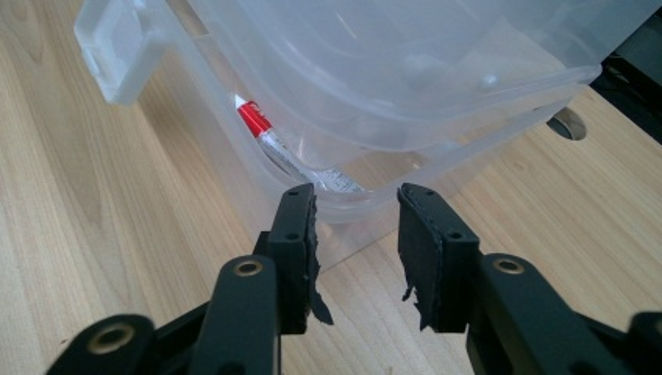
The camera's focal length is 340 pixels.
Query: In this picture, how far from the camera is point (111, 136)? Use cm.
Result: Along the camera's viewing axis, point (111, 136) is 22.3 cm out.
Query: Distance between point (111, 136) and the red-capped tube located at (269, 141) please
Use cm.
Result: The segment joining point (111, 136) and the red-capped tube located at (269, 141) has a length of 10.5 cm.
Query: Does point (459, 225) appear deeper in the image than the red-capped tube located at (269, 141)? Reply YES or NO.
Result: NO
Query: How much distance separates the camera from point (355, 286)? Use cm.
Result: In this image, the depth of point (355, 286) is roughly 20.5 cm.
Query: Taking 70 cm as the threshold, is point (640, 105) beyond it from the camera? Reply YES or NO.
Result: YES
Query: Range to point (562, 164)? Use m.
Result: In camera coordinates, point (562, 164) has a depth of 0.301 m.
